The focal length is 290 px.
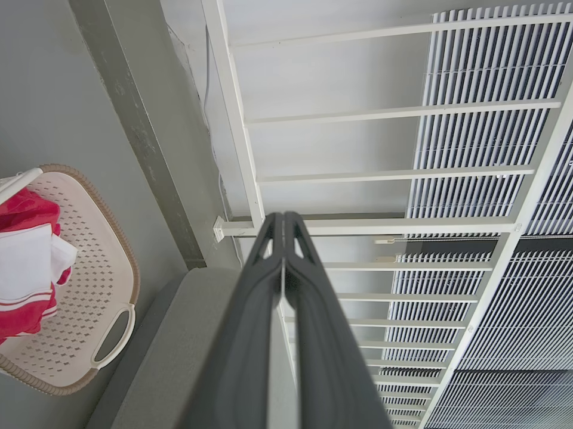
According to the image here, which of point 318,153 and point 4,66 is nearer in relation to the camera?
point 4,66

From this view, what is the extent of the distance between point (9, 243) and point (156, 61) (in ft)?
1.813

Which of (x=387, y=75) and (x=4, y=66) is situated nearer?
(x=4, y=66)

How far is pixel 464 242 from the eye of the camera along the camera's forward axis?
106.9 centimetres

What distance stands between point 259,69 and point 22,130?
69.8cm

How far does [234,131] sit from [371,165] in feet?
1.858

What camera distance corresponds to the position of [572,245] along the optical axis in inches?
41.83

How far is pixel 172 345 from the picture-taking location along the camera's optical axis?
592mm

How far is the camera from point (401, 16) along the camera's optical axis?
0.795 m

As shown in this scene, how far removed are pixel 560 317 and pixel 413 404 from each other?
879mm

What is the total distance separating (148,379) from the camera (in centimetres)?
54.0

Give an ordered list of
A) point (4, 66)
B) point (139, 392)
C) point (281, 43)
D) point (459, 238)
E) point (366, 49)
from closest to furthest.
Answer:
1. point (4, 66)
2. point (139, 392)
3. point (281, 43)
4. point (366, 49)
5. point (459, 238)

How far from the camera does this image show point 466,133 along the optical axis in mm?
806

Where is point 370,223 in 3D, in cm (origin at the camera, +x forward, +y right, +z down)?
(100.0, 28.2, 2.8)

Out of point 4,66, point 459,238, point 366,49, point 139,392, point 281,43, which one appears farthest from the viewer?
point 459,238

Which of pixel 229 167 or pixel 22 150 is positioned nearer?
pixel 22 150

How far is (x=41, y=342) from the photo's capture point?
0.420 metres

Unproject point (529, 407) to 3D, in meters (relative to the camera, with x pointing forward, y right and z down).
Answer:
(1.685, 1.409, 1.124)

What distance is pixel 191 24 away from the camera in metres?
0.816

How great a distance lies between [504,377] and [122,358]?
1.802 metres

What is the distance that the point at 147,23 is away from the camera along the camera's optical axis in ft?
2.151

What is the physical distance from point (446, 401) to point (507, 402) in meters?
0.334

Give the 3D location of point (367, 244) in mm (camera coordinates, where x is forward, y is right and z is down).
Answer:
(1260, 342, 127)
